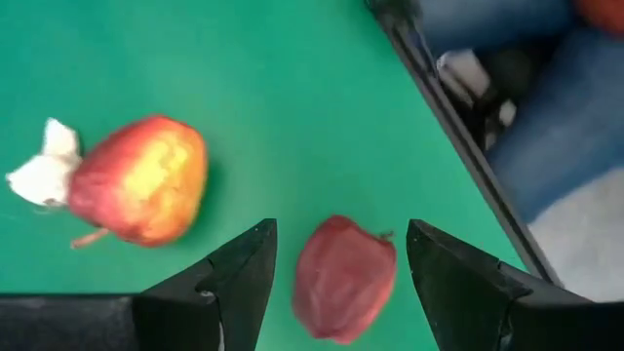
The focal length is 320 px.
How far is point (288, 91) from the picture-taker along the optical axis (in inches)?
11.05

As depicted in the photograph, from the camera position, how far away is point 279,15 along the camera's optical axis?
30.0cm

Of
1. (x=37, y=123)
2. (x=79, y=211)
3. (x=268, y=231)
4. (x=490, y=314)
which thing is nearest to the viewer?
(x=490, y=314)

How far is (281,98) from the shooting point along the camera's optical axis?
27.8cm

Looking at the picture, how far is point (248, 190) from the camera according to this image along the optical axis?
0.257 metres

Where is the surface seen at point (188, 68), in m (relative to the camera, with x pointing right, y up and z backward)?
(-0.112, 0.098, -0.280)

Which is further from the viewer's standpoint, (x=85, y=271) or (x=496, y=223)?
(x=496, y=223)

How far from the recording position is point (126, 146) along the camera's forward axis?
0.598ft

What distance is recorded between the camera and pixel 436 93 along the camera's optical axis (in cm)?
28.4

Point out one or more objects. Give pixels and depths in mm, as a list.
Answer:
- dark red apple [343,278]: 189 mm

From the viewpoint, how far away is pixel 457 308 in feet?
0.246

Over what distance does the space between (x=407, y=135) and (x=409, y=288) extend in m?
0.128

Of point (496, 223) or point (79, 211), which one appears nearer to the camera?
point (79, 211)

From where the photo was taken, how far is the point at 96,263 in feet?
0.774

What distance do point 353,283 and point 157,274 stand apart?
15.0cm

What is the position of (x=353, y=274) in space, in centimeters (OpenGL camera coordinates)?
(2.3, -5.7, -18.9)

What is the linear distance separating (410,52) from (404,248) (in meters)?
0.177

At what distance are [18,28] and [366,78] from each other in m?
0.315
